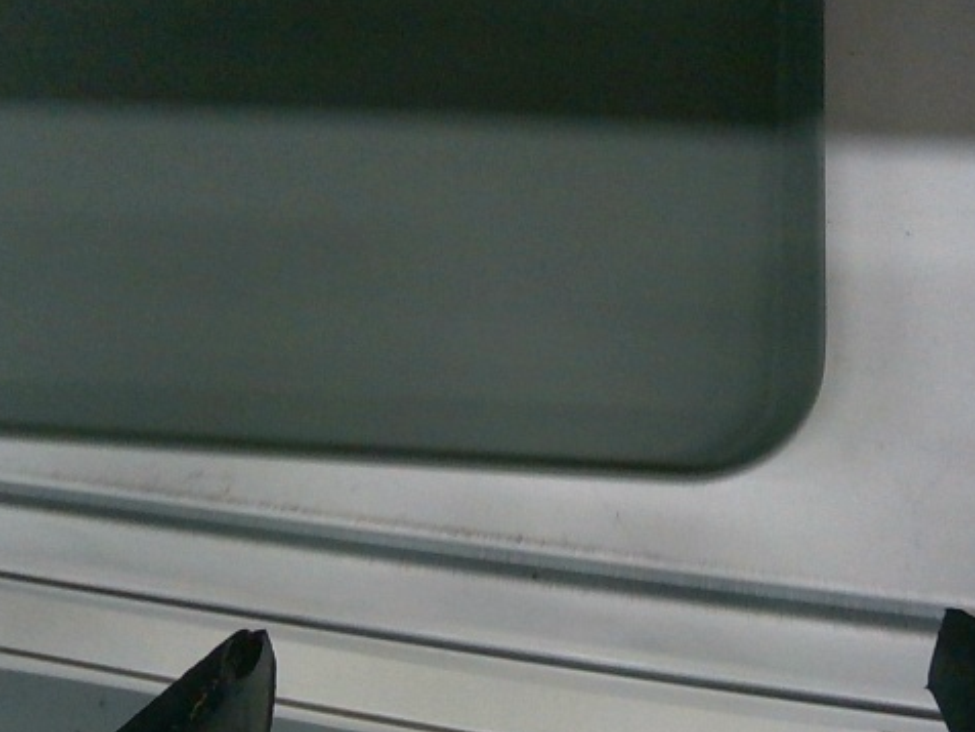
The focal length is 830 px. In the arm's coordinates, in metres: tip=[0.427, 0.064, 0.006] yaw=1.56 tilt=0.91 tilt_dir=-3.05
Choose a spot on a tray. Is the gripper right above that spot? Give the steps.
Tray: pixel (328, 247)
Where the gripper would land: (625, 718)
Gap right in the image ≈ -0.079 m
Gap up in the image ≈ 0.127 m
Image right, in the arm's axes = (cos(yaw), sin(yaw)) = (cos(1.56), sin(1.56)) = (0.011, 1.000)
Image up, in the arm's axes = (-sin(yaw), cos(yaw)) = (-1.000, 0.011)
Move = gap right × image right + gap up × image up = -0.079 × (0.011, 1.000) + 0.127 × (-1.000, 0.011) = (-0.128, -0.078) m
Target = tip + move = (0.427, 0.064) + (-0.128, -0.078) = (0.299, -0.014) m
Length of the move = √((-0.128)² + (-0.078)²) = 0.150 m
Lined up (within 0.02 m)? 0.150 ≥ 0.02, so no
